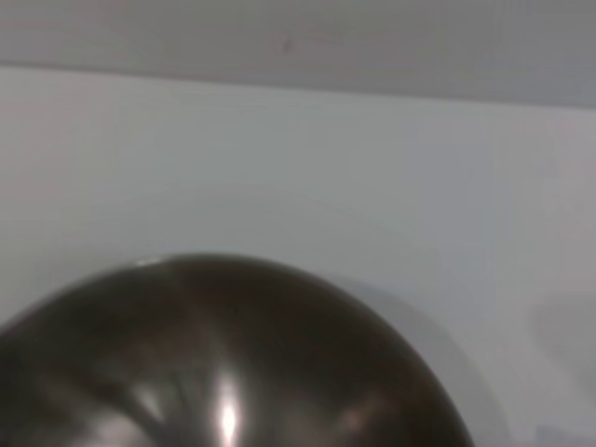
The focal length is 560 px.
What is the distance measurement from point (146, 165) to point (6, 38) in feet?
0.454

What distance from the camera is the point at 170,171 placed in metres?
0.333

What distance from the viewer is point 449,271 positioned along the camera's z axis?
0.951 feet

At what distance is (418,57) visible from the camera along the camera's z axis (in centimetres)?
33.4

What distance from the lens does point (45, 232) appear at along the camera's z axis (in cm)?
31.6

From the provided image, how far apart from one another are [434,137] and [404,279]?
9.5 centimetres

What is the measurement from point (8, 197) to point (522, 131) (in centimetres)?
30.1

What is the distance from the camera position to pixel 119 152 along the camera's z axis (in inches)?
13.50

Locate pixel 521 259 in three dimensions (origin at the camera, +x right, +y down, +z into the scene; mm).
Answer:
(112, 18, 291)

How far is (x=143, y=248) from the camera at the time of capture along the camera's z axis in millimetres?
305

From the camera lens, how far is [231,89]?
1.193 feet

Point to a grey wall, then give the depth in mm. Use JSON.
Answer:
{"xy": [298, 38], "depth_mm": 336}

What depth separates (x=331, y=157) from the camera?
33.1cm

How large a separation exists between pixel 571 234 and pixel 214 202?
0.194m

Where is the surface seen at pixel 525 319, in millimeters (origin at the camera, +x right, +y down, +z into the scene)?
(108, 46, 276)
